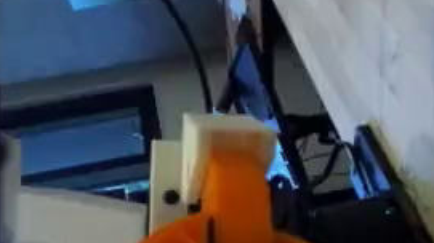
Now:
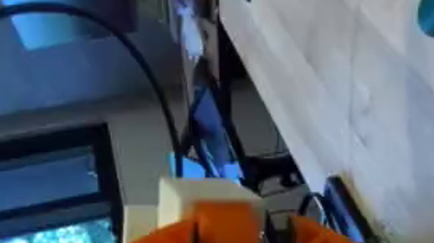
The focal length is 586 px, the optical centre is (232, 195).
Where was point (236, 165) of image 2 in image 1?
[273, 120]
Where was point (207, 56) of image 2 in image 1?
[250, 16]
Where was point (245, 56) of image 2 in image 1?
[283, 9]
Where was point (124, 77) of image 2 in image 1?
[167, 40]
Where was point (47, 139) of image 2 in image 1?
[94, 101]
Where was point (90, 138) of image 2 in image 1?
[136, 100]
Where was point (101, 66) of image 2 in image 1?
[147, 28]
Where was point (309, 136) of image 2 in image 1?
[342, 87]
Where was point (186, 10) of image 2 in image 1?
out of view
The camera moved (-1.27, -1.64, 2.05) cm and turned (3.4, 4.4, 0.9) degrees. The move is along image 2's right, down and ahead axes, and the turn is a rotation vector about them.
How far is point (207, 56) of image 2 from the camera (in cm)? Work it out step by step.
Same point in image 1: (250, 16)
Lens distortion: small
With the camera's turn undone = (250, 16) rotated by (-3.4, -4.4, -0.9) degrees = (203, 53)
Shift in x = 203 − 207 = -4 px, too small to triangulate
Depth ≈ 148.8 cm
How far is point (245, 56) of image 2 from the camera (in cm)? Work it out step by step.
Same point in image 1: (283, 9)
Lens distortion: small
With the camera's turn undone = (283, 9) rotated by (-3.4, -4.4, -0.9) degrees = (235, 47)
Shift in x = 235 − 245 = -10 px
Pixels from centre = 235 − 232 = 3 px
Depth = (focal length × move right − pixels from centre × move ahead) / shift = (586 × (-1.27) − 3 × 2.05) / (-10) = (-744.22 − 6.15) / (-10) = -750.37 / (-10) = 75.0 cm
